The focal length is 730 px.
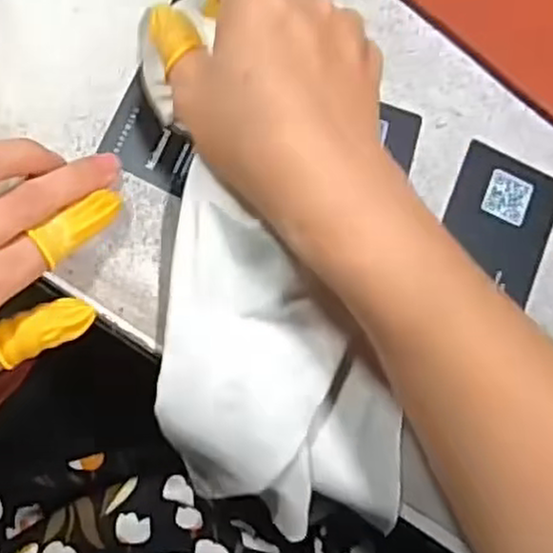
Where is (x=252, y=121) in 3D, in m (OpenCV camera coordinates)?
(-0.009, -0.054, 0.250)

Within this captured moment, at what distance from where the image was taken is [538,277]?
0.365 m

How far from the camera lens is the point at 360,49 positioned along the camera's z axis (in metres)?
0.272

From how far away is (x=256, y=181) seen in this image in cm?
25.5

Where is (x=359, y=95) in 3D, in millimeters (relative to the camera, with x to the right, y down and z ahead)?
(28, -65, 266)

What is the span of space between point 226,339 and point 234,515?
0.591 ft

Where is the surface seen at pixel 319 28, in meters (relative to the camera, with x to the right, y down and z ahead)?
(0.015, -0.088, 0.258)

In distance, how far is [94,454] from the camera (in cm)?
42.7

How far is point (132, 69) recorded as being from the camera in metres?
0.298

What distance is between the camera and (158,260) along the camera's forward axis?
302 mm

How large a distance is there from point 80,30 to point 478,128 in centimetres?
18.5

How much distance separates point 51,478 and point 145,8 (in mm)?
267

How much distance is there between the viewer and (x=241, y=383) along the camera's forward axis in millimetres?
301

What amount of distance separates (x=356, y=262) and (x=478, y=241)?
0.118 meters

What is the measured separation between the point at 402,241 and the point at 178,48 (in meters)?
0.112

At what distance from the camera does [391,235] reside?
255 millimetres

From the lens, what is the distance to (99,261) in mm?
293

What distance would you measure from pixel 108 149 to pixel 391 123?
12.9 centimetres
